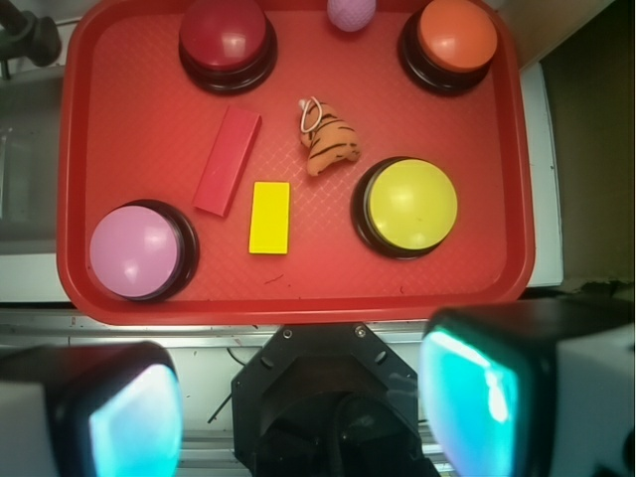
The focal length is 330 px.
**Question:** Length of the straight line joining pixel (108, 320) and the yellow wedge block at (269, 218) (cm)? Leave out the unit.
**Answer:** 15.6

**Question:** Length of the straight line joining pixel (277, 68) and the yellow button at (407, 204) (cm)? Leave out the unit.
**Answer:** 16.6

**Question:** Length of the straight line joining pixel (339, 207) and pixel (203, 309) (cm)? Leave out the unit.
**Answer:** 14.2

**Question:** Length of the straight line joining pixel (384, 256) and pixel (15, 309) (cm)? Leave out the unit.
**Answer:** 33.2

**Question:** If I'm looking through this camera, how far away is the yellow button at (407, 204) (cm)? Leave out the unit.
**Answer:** 24.6

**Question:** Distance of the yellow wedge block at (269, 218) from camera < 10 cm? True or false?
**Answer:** False

